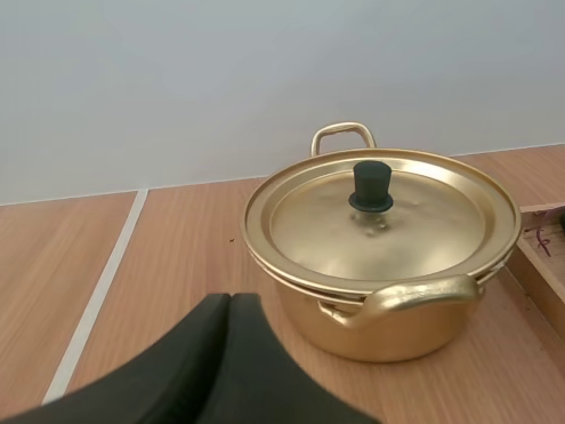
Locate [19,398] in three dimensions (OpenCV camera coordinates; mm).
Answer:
(-161, 114, 271)

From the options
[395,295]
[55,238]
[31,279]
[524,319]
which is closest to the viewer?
[395,295]

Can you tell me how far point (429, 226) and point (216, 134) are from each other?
0.904ft

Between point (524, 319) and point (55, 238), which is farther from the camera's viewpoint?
point (55, 238)

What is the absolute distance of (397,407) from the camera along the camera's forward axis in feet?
0.803

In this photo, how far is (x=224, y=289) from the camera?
340 millimetres

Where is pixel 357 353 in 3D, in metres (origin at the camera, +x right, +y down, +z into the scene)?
(0.043, 0.082, 0.259)

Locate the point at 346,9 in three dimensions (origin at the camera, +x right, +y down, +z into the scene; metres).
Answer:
(0.059, -0.188, 0.408)

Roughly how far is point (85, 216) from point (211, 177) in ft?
0.451

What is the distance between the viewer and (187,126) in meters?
0.462

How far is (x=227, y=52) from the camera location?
424 millimetres

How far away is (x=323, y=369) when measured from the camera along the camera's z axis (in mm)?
271

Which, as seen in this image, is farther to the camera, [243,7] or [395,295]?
[243,7]

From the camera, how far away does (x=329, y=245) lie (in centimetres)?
25.7

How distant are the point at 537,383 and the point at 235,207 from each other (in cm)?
28.9

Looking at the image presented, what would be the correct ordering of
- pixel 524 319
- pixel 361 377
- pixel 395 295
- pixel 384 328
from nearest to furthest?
1. pixel 395 295
2. pixel 384 328
3. pixel 361 377
4. pixel 524 319

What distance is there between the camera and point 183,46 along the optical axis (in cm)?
41.8

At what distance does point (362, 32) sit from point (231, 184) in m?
0.205

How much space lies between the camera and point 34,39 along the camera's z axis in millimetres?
407

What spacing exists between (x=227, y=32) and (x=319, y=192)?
0.661 feet

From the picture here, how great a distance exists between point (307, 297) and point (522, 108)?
36.7 cm

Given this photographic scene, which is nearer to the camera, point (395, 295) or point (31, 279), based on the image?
point (395, 295)

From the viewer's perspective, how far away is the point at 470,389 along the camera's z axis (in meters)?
0.250
